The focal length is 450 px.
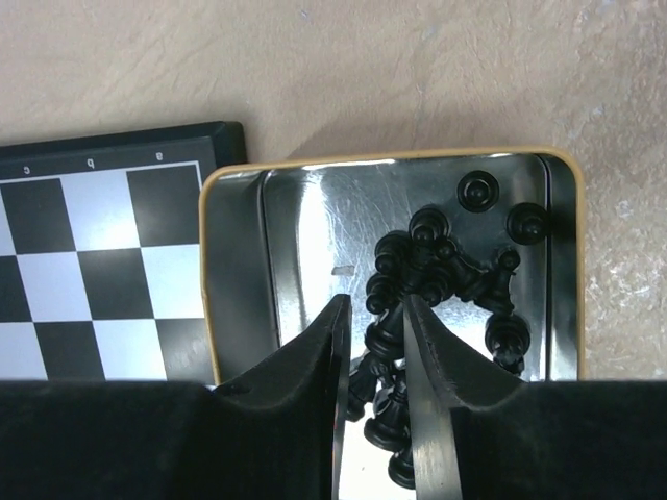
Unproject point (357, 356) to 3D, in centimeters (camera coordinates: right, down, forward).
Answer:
(1.1, 4.6, 19.5)

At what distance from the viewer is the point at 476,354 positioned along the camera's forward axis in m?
0.091

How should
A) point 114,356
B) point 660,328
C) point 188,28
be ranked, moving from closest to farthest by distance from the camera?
1. point 660,328
2. point 188,28
3. point 114,356

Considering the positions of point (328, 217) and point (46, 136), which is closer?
point (328, 217)

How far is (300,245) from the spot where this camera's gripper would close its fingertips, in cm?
5.5

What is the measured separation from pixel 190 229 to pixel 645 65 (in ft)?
0.589

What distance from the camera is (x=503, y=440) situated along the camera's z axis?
4.2cm

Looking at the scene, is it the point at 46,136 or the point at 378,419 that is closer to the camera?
the point at 378,419

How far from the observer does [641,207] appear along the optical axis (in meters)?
0.154

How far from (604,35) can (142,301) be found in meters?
0.207

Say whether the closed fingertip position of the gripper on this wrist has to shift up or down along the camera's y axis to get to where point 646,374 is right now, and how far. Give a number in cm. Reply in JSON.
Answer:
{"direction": "down", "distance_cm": 3.2}

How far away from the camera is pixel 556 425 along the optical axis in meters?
0.031

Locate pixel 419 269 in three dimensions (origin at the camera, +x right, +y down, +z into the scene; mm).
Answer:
(33, 7, 169)

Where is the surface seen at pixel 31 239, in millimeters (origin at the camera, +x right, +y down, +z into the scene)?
(-130, -5, 210)

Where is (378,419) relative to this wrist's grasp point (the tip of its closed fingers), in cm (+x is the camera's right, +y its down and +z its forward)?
(0.5, 5.3, 3.9)

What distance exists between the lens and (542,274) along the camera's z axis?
164mm

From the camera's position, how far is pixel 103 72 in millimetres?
204

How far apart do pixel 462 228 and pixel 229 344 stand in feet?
0.317

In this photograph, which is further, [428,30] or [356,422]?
[356,422]

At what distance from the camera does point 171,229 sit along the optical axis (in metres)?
0.191

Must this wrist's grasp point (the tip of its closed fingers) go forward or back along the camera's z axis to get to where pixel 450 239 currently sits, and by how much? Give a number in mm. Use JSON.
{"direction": "forward", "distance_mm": 22}

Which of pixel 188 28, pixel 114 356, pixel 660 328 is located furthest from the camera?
pixel 114 356

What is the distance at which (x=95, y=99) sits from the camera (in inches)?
8.16

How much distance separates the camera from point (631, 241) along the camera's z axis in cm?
15.7

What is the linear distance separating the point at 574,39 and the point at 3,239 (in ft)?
0.813

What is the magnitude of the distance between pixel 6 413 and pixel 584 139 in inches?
6.87

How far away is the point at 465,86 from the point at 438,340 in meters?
0.106
